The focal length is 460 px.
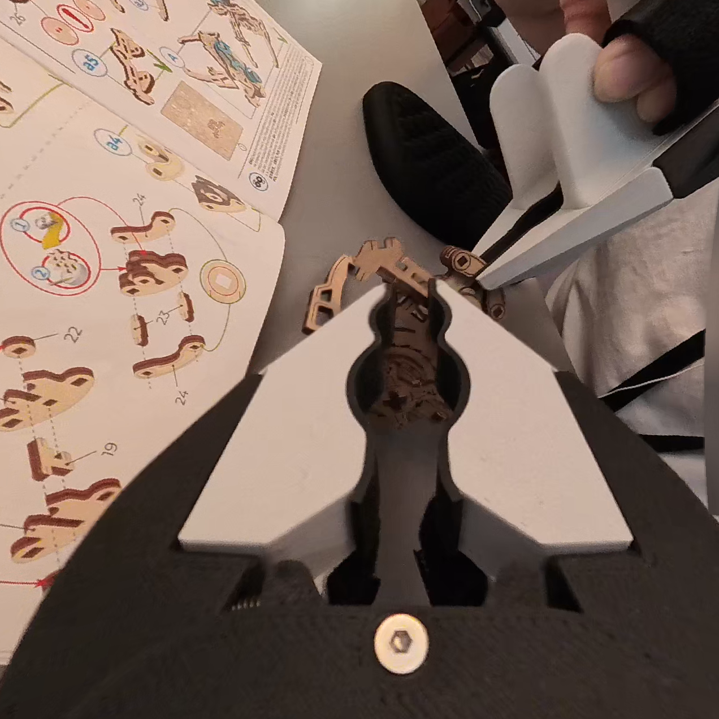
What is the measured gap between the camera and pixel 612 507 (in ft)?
0.216

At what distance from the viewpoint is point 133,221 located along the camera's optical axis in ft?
0.449

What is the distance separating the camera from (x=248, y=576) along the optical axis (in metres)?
0.066

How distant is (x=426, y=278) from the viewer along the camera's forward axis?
14.9 cm

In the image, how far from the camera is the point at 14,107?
4.97 inches

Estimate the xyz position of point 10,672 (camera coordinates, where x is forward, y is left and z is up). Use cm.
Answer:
(6.0, 3.9, -3.5)

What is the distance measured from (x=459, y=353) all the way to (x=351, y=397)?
2.6 cm

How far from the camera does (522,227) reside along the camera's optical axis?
0.164m

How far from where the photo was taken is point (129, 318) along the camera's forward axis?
0.130m

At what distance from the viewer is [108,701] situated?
5.2 cm

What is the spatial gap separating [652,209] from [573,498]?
110 millimetres

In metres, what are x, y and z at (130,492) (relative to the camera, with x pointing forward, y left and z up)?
(0.078, 0.035, -0.020)

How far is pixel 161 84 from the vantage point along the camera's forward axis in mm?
179

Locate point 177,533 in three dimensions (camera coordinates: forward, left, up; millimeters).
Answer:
(72, 25, -25)
